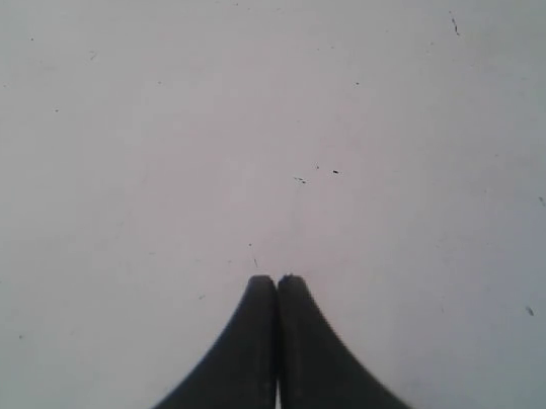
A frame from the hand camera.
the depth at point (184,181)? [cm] 33.9 centimeters
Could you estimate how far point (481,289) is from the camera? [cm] 26.3 centimeters
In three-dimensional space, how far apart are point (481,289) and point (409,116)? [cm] 14.5 centimeters
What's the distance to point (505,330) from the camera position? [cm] 24.8 centimeters
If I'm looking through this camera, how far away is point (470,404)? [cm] 22.8 centimeters
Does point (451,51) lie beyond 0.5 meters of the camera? No
